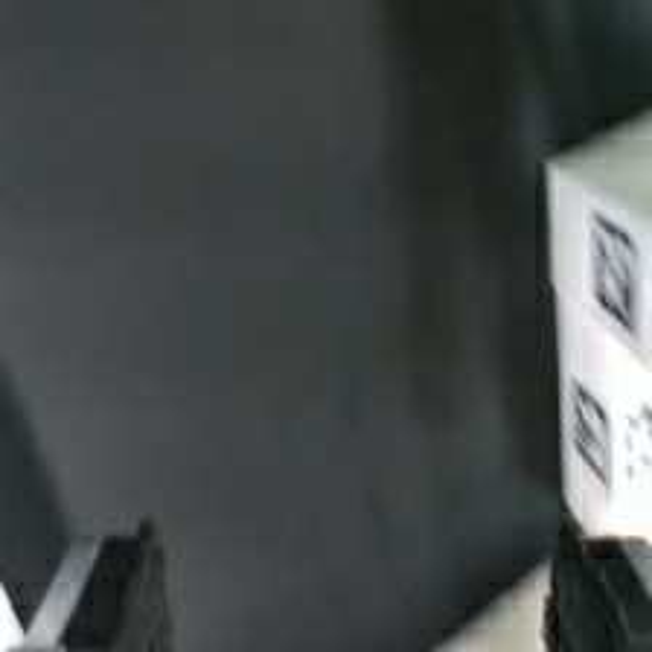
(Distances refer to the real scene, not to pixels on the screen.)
(1) What is the direct line distance between pixel <563, 248> and pixel <24, 388>?
Solution: 21.9 cm or so.
(2) Now find how far pixel <583, 379> is from pixel <120, 196>.
Solution: Roughly 19.6 cm.
(3) What's the depth to pixel <120, 196>?
Solution: Roughly 16.9 cm.
(4) I want to know how far pixel <583, 379> is from the camera.
Solution: 20.4 cm, roughly.
(5) Pixel <48, 161> is how far from the camera?
Solution: I'd estimate 16.3 cm.
